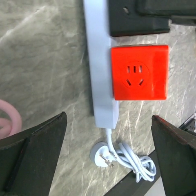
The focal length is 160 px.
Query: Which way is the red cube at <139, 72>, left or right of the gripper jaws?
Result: Pretty sure it's right.
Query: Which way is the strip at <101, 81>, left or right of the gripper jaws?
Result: Pretty sure it's left.
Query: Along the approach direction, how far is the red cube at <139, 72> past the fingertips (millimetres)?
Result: 48 millimetres ahead.
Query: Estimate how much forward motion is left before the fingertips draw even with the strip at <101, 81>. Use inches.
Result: Close to 2.0 inches.
